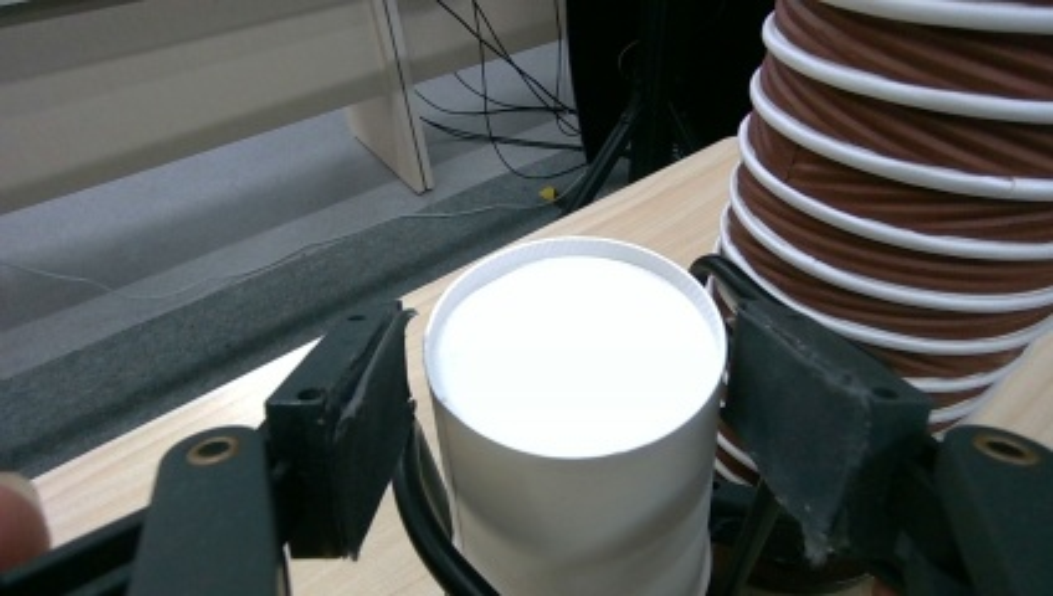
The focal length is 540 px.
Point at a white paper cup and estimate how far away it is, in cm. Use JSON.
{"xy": [574, 351], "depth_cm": 8.9}
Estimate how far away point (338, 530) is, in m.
0.072
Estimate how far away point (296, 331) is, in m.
1.232
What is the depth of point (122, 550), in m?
0.062
